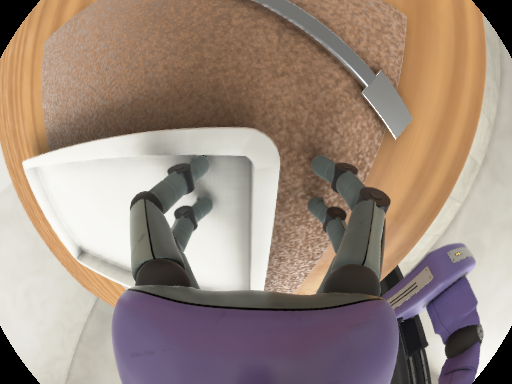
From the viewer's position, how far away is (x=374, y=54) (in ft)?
0.262

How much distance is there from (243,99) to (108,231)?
0.902ft

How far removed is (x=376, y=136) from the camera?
4.57 inches

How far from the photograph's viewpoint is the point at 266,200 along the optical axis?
4.35 inches

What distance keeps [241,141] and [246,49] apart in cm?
7.0

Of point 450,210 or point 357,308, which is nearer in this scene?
point 357,308

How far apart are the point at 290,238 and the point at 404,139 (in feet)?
0.520

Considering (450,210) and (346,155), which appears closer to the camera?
(346,155)

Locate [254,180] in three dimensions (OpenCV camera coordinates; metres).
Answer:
(-0.001, -0.007, 0.103)

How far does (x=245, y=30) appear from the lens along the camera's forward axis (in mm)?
82

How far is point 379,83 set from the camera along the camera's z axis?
86 mm

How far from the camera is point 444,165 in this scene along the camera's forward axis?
123mm

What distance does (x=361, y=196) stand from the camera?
73 mm

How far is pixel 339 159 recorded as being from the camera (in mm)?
131

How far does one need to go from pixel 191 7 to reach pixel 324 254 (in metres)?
0.291

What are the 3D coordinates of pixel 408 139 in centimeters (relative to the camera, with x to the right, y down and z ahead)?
(14.7, -5.1, 11.7)

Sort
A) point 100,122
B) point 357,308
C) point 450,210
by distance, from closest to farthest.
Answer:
point 357,308, point 100,122, point 450,210

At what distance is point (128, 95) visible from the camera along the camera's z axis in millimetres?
106

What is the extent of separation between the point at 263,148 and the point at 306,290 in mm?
277

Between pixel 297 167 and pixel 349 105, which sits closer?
pixel 349 105

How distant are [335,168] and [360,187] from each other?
2.6cm

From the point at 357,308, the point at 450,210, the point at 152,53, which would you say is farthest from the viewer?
the point at 450,210

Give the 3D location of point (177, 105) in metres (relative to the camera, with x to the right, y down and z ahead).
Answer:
(-0.061, -0.067, 0.114)
